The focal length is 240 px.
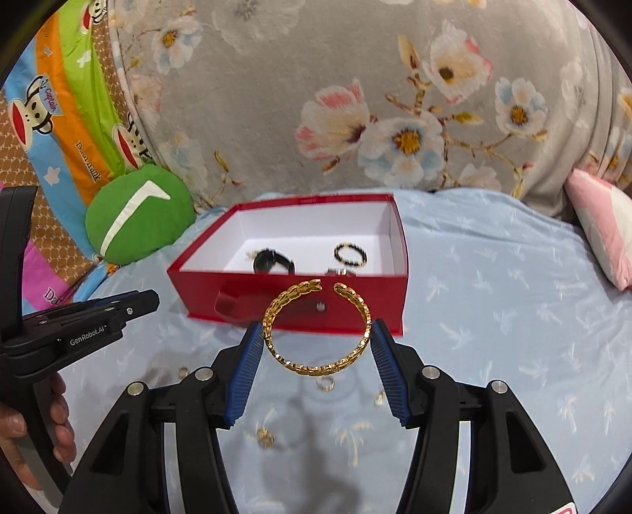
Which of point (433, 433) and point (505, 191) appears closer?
point (433, 433)

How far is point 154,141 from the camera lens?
0.56 meters

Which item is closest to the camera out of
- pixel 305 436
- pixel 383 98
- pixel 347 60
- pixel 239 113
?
pixel 305 436

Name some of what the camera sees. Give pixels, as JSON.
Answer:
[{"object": "gold open bangle", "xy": [316, 328]}, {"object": "red box", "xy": [292, 301]}]

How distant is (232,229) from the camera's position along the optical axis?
48.6 cm

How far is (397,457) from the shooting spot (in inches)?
6.43

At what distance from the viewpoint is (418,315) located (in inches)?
11.91

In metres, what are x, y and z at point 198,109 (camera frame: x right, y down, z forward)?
(-0.302, -0.395, 0.474)

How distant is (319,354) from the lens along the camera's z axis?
278mm

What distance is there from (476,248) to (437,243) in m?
0.08

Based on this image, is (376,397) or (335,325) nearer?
(376,397)

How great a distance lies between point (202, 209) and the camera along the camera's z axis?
0.71 meters

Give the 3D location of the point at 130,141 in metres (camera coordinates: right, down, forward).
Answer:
(-0.592, -0.393, 0.529)

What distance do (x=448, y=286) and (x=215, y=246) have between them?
0.41 m

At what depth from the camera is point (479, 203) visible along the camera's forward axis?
1.533ft

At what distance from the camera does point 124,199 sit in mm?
528

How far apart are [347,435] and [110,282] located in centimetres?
67.0

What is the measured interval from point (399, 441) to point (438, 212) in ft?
1.47
